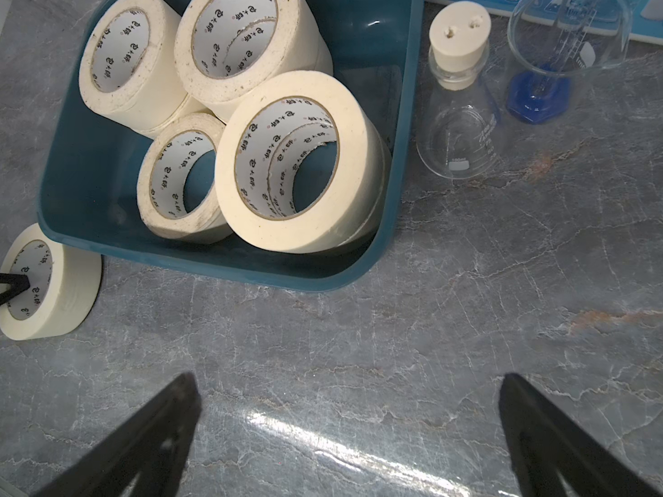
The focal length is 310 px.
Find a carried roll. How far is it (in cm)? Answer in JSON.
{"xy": [247, 35], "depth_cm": 29.2}
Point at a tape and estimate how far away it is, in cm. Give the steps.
Position in the image: (190, 137)
Opposite edges: (177, 119), (186, 241)
Span in the image = √((186 − 177)² + (241 − 119)²) = 122 px
Physical span ≈ 11.7 cm
Depth = focal length × physical span ÷ span in the image = 310 × 11.7 ÷ 122 = 29.7 cm
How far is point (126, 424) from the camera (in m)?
0.07
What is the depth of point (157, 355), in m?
0.31
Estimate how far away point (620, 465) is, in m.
0.07
